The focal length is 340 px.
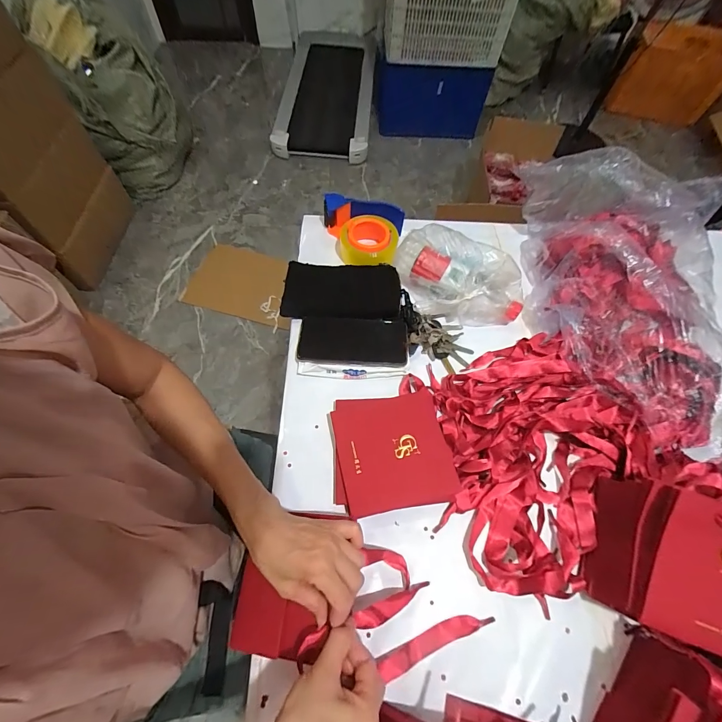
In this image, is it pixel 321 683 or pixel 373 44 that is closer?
pixel 321 683

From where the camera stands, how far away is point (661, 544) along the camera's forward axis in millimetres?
344

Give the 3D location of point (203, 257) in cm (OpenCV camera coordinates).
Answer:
(-75.7, -49.8, 164.1)

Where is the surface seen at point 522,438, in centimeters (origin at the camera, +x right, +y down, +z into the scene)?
(22.7, 10.8, 48.1)

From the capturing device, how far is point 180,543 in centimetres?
30.2

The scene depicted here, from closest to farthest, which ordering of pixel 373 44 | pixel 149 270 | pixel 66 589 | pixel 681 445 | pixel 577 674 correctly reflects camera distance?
pixel 66 589 → pixel 577 674 → pixel 681 445 → pixel 149 270 → pixel 373 44

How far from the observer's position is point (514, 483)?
444mm

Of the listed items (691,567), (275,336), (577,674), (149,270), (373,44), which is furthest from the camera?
(373,44)

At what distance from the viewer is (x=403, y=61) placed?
1.667 meters

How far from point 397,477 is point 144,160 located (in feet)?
7.077

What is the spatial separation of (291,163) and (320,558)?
2238 millimetres

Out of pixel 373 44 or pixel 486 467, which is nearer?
pixel 486 467

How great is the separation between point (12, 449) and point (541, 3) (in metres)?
2.596

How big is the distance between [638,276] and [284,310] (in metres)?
0.529

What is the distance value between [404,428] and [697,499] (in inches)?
12.00

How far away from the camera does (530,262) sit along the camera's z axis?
0.639 meters

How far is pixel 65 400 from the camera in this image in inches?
9.17

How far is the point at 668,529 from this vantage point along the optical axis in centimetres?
34.3

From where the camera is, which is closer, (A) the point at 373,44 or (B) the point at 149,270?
(B) the point at 149,270

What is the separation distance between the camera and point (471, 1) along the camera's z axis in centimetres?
140.6

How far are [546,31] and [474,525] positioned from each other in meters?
2.556

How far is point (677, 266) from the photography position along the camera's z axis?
0.563 m

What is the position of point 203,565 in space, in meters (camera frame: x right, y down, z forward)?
(-0.170, 0.220, 0.369)
